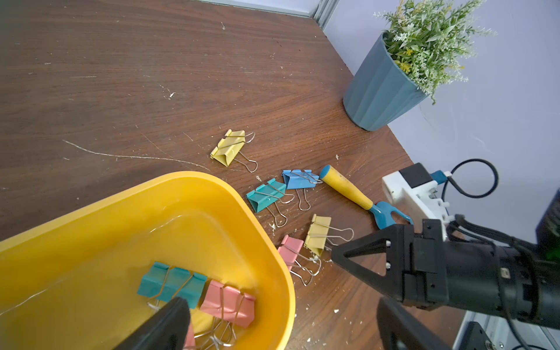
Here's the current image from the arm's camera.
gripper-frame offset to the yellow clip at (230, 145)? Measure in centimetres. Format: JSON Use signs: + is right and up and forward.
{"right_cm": -6.6, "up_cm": 1.8, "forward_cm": 19.4}
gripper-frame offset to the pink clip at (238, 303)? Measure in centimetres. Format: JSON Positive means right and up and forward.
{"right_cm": -4.2, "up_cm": -9.7, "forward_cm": 6.5}
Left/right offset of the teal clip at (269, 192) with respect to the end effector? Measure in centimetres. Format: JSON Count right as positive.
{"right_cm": -1.5}
